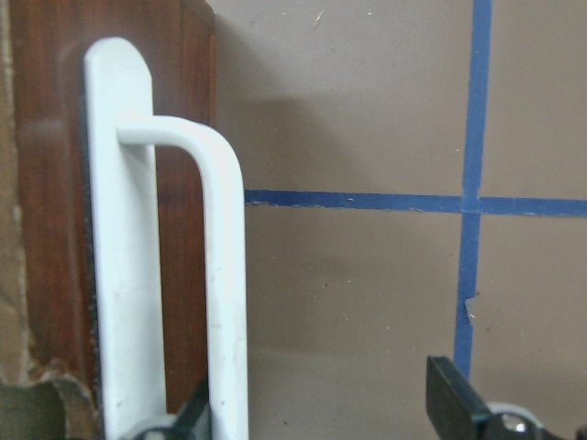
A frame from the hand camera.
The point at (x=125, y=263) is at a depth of 134 mm.
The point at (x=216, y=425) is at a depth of 125 mm.
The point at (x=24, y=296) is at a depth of 115 mm.
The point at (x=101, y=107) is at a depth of 129 mm.
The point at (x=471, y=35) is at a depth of 235 mm.
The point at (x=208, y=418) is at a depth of 123 mm.
